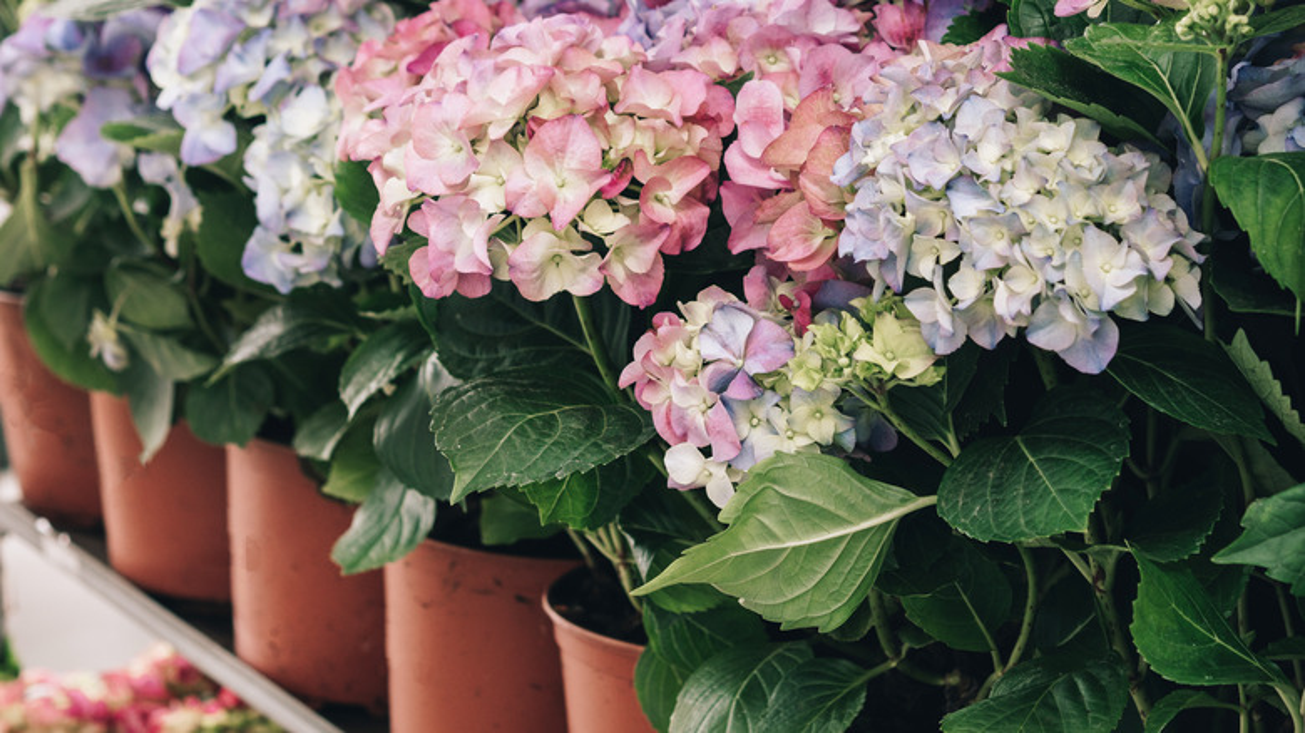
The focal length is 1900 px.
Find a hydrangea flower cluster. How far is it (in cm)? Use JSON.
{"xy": [1009, 213], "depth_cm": 65.2}
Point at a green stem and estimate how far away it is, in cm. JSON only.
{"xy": [1026, 608], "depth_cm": 76.9}
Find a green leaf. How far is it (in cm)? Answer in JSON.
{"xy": [797, 541], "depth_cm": 70.6}
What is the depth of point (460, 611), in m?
1.008
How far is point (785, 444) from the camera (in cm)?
70.7
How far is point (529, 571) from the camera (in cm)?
99.9
